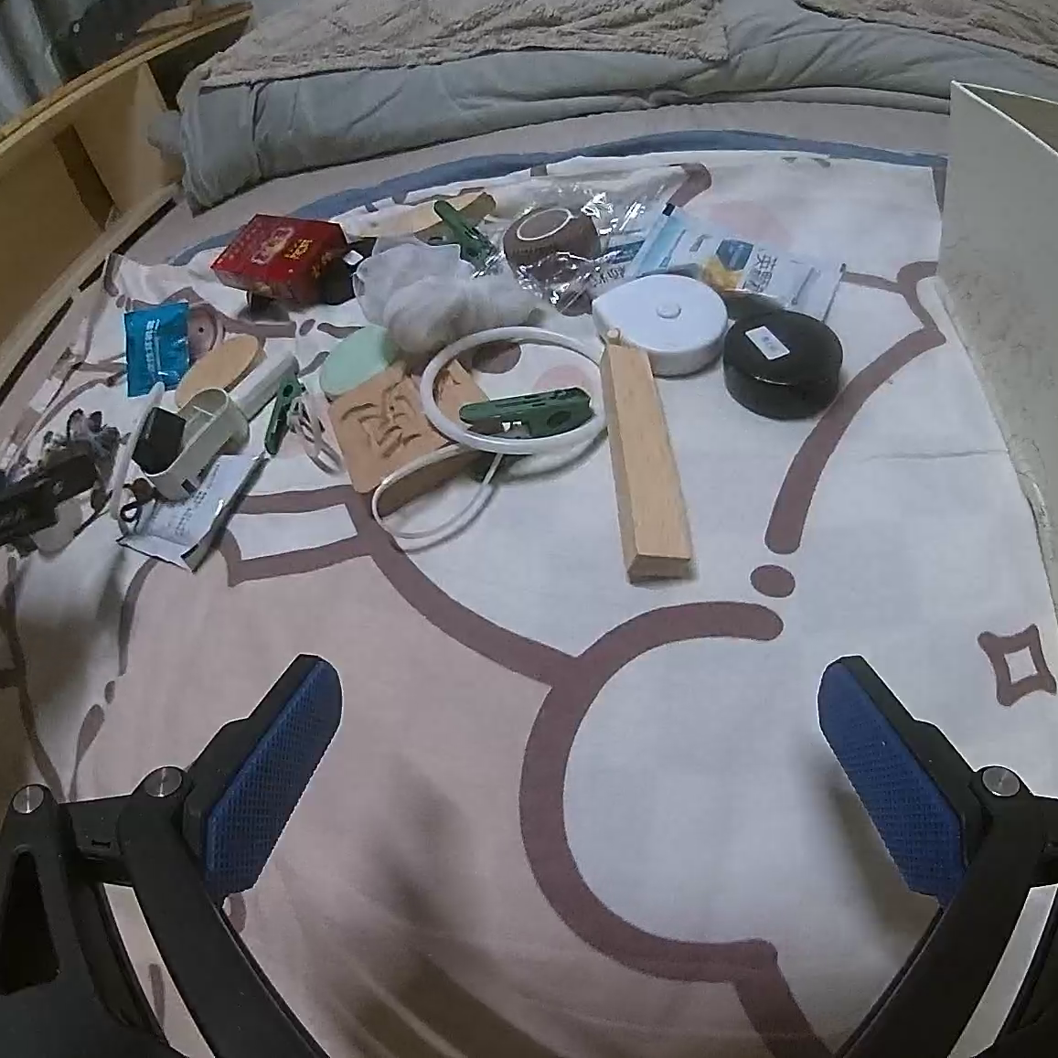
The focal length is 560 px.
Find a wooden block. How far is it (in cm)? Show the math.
Location: (646, 477)
Endpoints: (612, 460), (672, 450)
Size in pixels = sqrt((672 - 612)**2 + (460 - 450)**2) = 61 px
True size ~ 2.1 cm
Depth = focal length * true size / size in pixels = 560 * 2.1 / 61 = 19.3 cm
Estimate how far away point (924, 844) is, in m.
0.061
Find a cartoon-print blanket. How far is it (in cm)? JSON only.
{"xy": [580, 820], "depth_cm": 13.1}
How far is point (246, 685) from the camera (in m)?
0.170
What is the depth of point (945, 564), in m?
0.154
